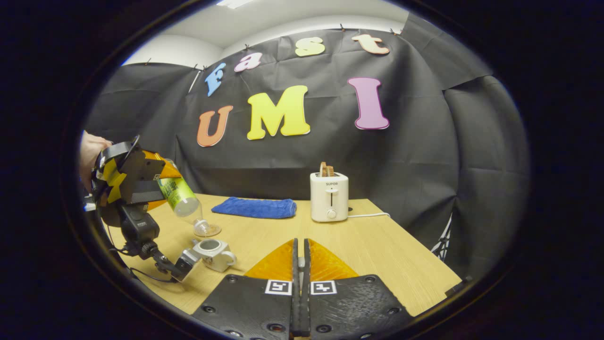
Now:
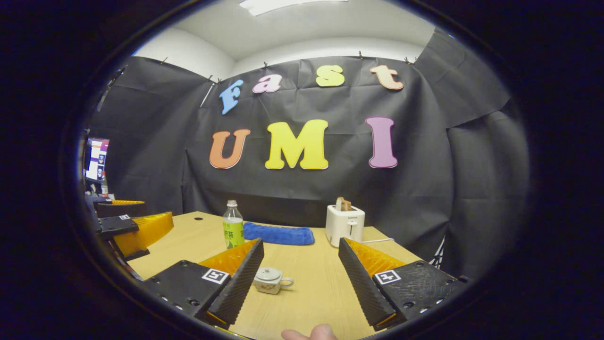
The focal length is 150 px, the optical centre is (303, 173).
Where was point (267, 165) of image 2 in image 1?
[249, 136]
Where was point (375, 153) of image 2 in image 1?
[361, 113]
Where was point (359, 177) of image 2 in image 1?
[345, 141]
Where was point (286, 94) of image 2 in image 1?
[266, 68]
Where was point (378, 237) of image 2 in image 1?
[371, 211]
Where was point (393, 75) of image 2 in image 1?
[377, 42]
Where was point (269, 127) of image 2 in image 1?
[249, 100]
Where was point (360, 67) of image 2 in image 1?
[342, 37]
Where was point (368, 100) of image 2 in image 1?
[351, 64]
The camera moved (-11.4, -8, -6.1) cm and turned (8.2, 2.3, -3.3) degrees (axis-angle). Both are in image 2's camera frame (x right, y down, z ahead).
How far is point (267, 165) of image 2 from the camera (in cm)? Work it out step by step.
In image 1: (249, 136)
Lens distortion: too large to triangulate
Depth by eye ~ 83.7 cm
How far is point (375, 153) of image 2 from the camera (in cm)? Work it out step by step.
In image 1: (361, 113)
Lens distortion: too large to triangulate
Depth by eye ~ 68.3 cm
